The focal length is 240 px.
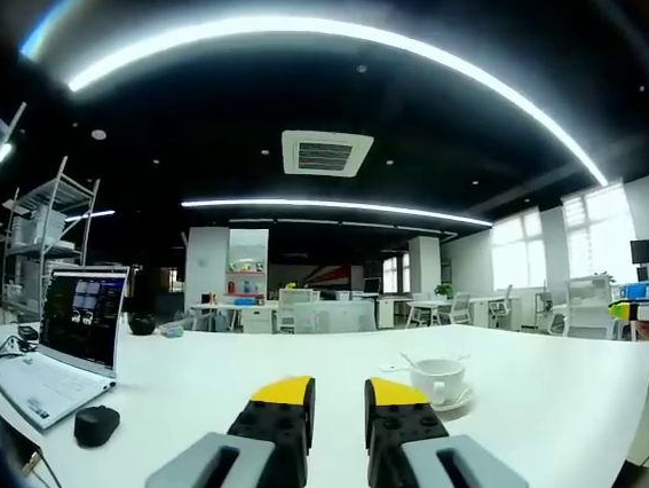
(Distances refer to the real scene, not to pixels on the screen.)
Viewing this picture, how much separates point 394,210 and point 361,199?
28.70 inches

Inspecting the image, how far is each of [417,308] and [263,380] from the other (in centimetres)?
455.4

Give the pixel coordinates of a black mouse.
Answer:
[97,423]

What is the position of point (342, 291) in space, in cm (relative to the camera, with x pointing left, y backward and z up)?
(-42.8, -555.0, -110.7)

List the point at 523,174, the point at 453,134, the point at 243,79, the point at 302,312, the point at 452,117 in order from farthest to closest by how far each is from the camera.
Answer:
the point at 523,174
the point at 453,134
the point at 452,117
the point at 243,79
the point at 302,312

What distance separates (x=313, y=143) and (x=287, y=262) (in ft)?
11.67

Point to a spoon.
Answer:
(409,361)

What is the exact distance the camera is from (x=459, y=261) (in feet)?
20.13

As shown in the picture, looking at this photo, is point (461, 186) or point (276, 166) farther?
point (461, 186)

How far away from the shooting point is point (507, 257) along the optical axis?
4572 millimetres

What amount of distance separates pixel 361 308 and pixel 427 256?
5.42m

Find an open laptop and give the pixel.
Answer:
(62, 345)

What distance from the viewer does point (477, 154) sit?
253.0 centimetres

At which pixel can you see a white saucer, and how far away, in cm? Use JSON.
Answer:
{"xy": [451, 401], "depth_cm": 29.9}

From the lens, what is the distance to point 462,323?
3534mm

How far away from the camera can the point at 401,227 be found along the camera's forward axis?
5825mm

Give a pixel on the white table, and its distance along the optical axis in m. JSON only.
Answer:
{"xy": [234, 372], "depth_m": 0.512}

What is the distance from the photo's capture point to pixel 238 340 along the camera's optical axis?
89.2cm

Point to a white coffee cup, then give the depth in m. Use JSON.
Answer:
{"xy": [438, 377], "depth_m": 0.306}

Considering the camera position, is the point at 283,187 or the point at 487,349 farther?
the point at 283,187

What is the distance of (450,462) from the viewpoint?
35 mm

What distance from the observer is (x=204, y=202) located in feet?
13.03

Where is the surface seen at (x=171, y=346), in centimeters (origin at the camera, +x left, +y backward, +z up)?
(55.5, -67.9, -34.7)
